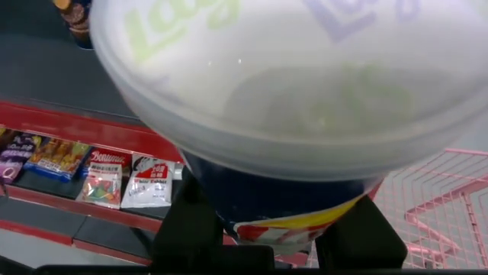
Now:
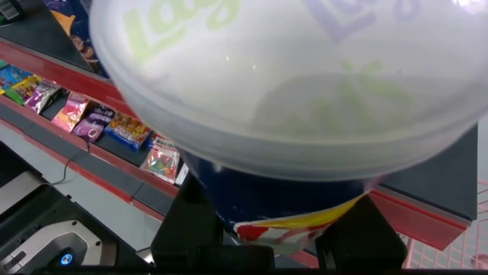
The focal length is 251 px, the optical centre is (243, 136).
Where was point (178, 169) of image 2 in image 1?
[122, 192]
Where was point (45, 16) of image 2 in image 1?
out of view
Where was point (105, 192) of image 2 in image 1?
[37, 241]
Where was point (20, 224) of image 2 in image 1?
out of view
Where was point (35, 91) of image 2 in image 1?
out of view
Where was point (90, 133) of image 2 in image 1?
[5, 173]
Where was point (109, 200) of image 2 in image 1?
[44, 248]
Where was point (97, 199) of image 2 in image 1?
[27, 252]
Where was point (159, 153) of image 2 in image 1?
[97, 180]
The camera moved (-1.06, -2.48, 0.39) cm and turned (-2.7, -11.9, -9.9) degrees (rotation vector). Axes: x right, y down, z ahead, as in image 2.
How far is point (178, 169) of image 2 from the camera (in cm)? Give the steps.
In image 1: (122, 192)
Lens distortion: small
Without the rotation = (122, 192) rotated by (2.7, 11.9, 9.9) degrees = (176, 160)
Disparity in y = 160 - 169 = -9 px, too small to triangulate
Depth by eye ≈ 73.4 cm
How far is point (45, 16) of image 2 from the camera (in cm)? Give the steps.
In image 1: out of view, so can't triangulate
Depth by eye ≈ 51.4 cm
